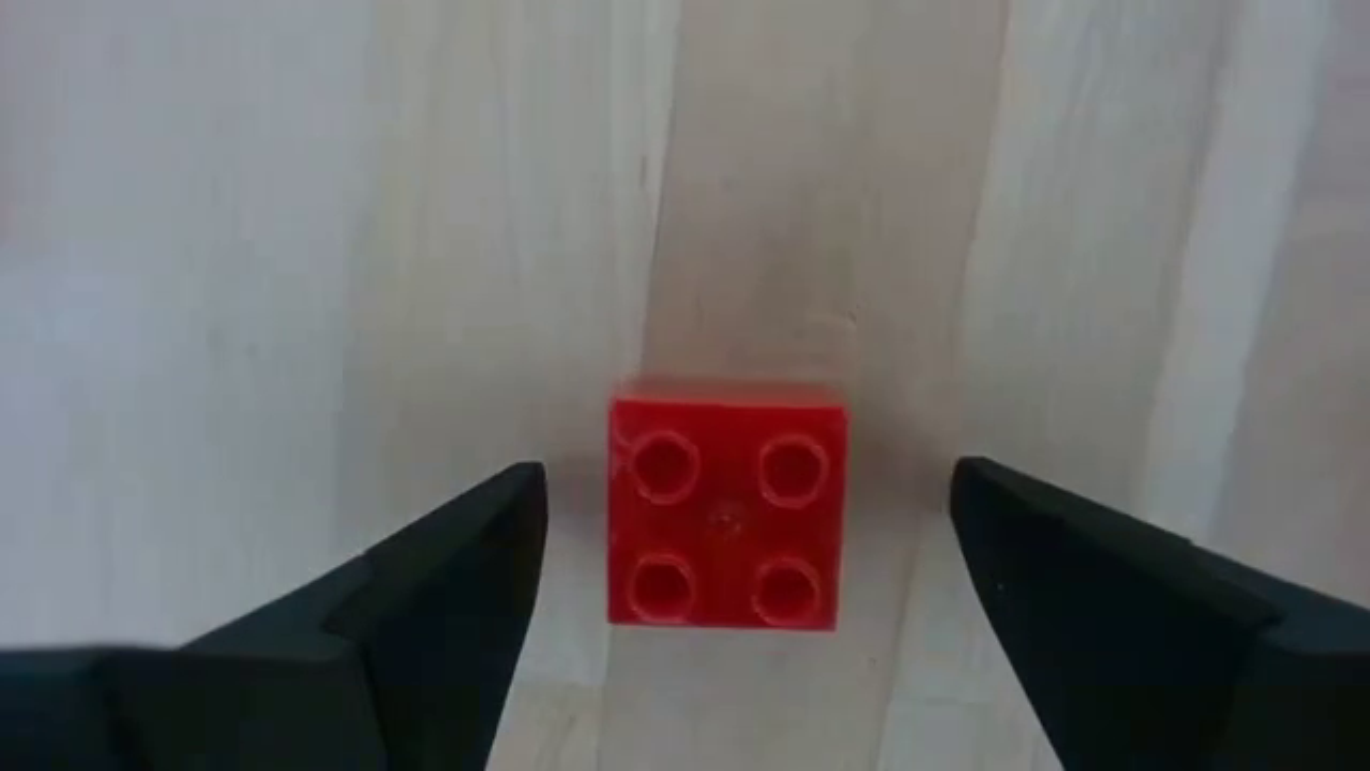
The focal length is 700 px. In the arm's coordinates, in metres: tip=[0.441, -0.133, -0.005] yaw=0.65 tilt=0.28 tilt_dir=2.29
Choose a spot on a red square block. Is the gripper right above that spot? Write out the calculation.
Red square block: at (728, 508)
Where the gripper would land: (747, 502)
Offset right in the picture ~ -0.004 m
Offset up in the picture ~ 0.004 m
Picture right, in the arm's axes = (cos(yaw), sin(yaw)) = (cos(0.65), sin(0.65)) = (0.796, 0.605)
Picture up, in the arm's axes = (-sin(yaw), cos(yaw)) = (-0.605, 0.796)
Move = offset right * picture right + offset up * picture up = -0.004 * (0.796, 0.605) + 0.004 * (-0.605, 0.796) = (-0.006, 0.001) m
New position = tip + move = (0.441, -0.133) + (-0.006, 0.001) = (0.435, -0.132) m
Length of the move = sqrt((-0.006)**2 + 0.001**2) = 0.006 m
Lined up (within 0.02 m)? 0.006 < 0.02, so yes
